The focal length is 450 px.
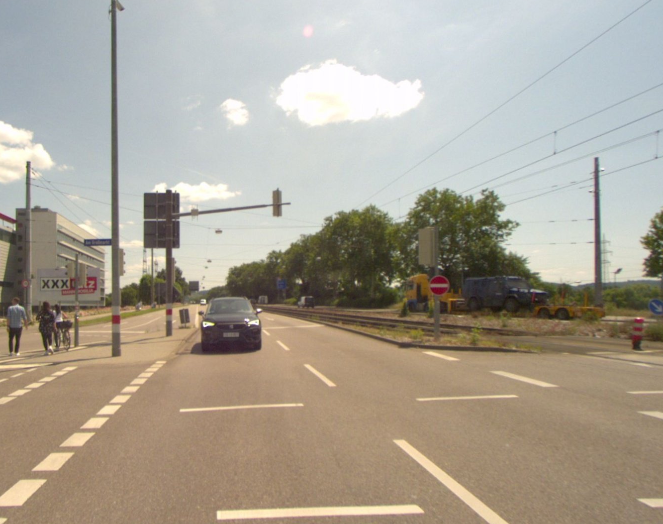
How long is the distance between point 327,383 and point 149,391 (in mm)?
3392

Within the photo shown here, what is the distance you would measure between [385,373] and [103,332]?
1956 cm

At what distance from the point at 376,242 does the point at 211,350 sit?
62567 mm

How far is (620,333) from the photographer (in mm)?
19412

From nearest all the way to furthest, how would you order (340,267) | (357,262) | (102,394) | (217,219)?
(102,394) < (217,219) < (357,262) < (340,267)

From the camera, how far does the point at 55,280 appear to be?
50657mm

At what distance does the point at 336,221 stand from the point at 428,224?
1053 inches

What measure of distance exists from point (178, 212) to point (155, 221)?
1.07 meters

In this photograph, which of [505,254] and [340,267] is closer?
[505,254]

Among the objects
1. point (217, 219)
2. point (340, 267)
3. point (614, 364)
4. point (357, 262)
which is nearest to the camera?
point (614, 364)

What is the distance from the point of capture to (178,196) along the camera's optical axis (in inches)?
741

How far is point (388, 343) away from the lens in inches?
591

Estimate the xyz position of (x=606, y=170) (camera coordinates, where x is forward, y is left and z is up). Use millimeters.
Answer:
(42445, -20070, 6792)

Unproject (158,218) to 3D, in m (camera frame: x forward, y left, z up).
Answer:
(18.51, 7.50, 1.93)

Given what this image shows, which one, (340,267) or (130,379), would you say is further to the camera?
(340,267)

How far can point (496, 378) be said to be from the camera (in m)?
9.70

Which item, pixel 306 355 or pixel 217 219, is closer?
pixel 306 355

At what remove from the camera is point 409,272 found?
67.4 m

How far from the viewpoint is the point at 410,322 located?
101 ft

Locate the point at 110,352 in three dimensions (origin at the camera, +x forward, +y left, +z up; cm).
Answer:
(1388, 748, -301)

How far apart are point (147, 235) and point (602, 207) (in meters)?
36.8

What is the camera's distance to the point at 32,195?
28.8 meters

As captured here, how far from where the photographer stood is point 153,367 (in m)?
10.5
